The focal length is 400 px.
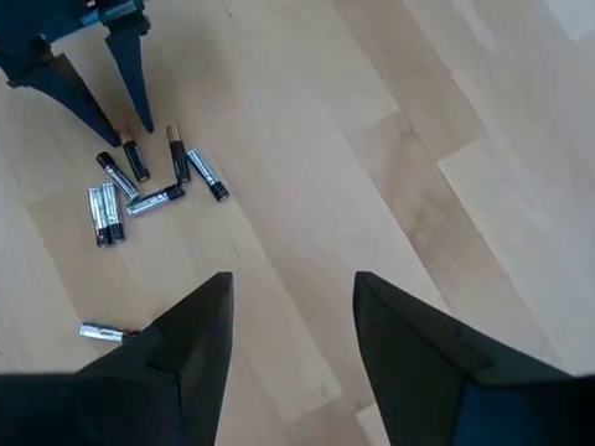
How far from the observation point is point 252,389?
0.281 metres

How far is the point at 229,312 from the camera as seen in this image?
9.5cm

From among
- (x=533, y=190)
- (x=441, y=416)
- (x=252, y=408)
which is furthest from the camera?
(x=533, y=190)

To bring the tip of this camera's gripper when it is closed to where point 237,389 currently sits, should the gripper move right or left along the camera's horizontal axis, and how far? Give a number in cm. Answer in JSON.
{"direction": "left", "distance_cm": 4.3}

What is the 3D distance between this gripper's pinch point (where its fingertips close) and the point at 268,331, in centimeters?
18.8

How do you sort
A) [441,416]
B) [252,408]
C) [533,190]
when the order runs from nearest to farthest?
1. [441,416]
2. [252,408]
3. [533,190]

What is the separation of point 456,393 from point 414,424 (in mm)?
17

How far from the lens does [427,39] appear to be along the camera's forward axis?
12.71 inches

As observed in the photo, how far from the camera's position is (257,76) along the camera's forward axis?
31.1cm

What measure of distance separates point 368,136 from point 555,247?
6.13 inches

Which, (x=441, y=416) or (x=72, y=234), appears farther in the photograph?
(x=72, y=234)

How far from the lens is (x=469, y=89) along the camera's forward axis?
319 millimetres

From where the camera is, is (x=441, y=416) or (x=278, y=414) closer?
(x=441, y=416)

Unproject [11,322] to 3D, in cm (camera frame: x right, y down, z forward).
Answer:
(-21.1, 7.4, 27.7)

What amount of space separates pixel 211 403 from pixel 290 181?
0.235 meters

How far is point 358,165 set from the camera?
30.7 cm

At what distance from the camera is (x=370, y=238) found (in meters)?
0.300

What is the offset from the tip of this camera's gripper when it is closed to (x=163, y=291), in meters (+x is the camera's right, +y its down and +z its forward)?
(-0.098, 0.032, 0.176)

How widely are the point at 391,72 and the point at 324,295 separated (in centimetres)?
17.8

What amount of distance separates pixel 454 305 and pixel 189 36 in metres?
0.287

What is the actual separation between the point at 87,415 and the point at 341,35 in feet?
1.095

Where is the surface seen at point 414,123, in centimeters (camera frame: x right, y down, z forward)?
(8.7, -7.6, 31.3)

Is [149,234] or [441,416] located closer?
[441,416]

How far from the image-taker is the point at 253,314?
28.8cm

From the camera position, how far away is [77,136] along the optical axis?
0.297m

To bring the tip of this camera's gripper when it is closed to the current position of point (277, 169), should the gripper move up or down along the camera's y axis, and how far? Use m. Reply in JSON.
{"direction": "up", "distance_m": 0.059}

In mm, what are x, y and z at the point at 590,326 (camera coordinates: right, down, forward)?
(204, 73, 300)
